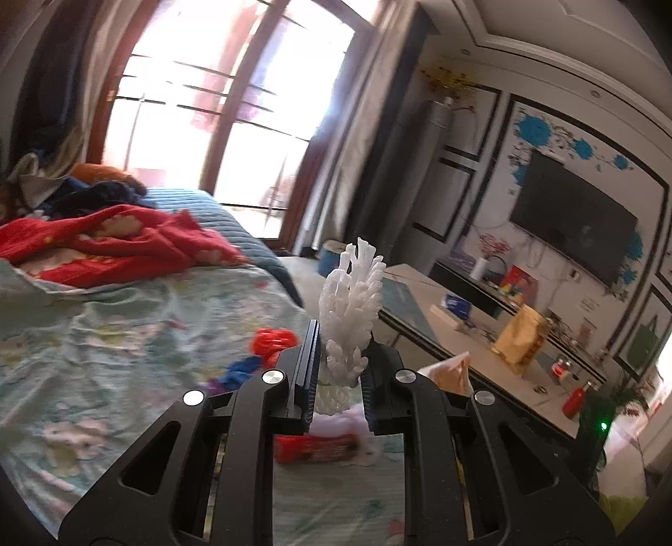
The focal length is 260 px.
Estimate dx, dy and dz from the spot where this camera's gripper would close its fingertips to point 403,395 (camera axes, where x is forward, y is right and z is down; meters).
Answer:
(-0.057, 0.022, 0.006)

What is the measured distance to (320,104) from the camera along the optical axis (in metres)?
1.780

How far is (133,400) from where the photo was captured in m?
0.197

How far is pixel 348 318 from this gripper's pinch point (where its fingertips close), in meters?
0.026

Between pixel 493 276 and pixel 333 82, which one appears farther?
pixel 493 276

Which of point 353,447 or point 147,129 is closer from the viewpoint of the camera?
point 353,447

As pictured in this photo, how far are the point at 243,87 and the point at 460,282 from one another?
84.15 inches

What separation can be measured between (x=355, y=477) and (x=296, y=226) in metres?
2.116

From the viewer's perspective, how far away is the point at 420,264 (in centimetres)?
258.8

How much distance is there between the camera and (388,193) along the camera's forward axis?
2334 millimetres

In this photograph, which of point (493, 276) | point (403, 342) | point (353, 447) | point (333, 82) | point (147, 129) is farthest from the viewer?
point (493, 276)

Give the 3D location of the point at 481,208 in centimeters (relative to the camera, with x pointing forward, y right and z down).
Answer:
(214.4, 138.6, -56.1)

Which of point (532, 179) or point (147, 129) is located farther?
point (532, 179)

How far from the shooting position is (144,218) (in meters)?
0.471

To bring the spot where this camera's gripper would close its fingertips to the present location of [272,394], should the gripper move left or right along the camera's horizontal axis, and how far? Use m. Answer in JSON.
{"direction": "left", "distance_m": 0.019}

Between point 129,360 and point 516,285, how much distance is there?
2.547 meters

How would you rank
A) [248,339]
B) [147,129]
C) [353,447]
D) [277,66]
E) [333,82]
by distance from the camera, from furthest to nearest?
1. [333,82]
2. [277,66]
3. [147,129]
4. [248,339]
5. [353,447]

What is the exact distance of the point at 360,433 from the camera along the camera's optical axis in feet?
0.857

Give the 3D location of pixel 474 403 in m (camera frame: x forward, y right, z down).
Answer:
(0.061, 0.041, 0.040)

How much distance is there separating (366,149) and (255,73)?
0.998 m

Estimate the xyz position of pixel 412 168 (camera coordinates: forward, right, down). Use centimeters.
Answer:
(220.5, 70.2, -91.9)

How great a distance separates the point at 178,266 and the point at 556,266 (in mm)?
2584

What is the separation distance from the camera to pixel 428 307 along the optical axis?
1.122 meters

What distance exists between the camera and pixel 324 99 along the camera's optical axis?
69.88 inches

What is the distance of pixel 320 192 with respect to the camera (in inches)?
80.50

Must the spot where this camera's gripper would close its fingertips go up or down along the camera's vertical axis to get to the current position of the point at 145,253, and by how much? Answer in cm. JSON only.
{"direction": "up", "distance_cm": 6.3}

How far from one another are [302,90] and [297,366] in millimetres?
2057
